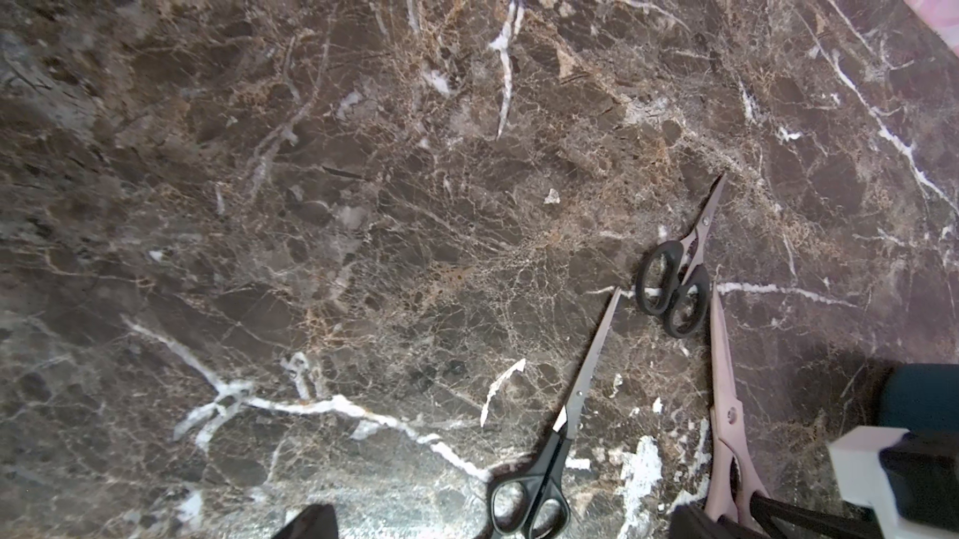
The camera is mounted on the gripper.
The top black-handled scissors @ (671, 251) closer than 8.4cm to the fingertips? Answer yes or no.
no
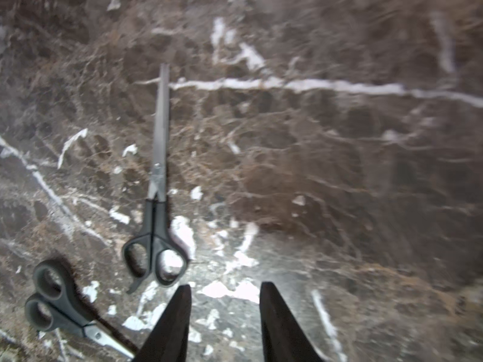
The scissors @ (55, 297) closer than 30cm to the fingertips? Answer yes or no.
yes
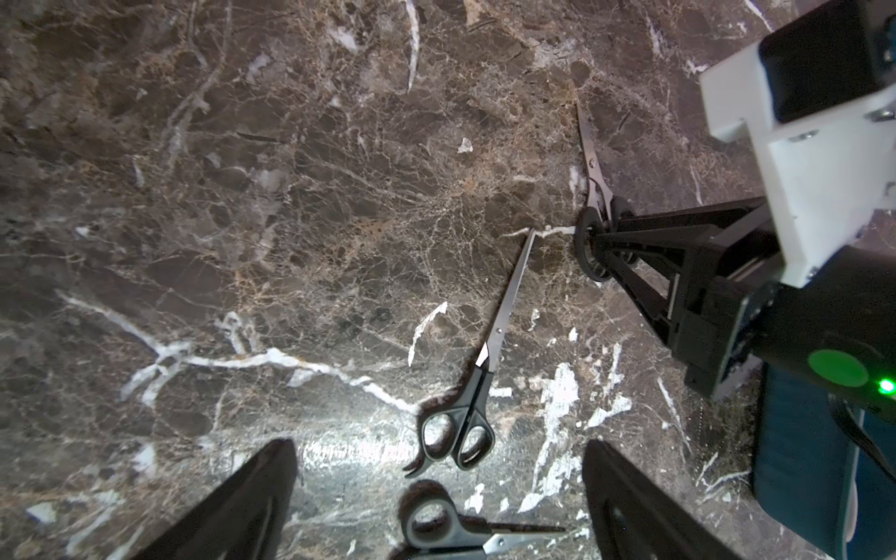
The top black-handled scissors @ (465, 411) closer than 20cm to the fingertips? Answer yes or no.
yes
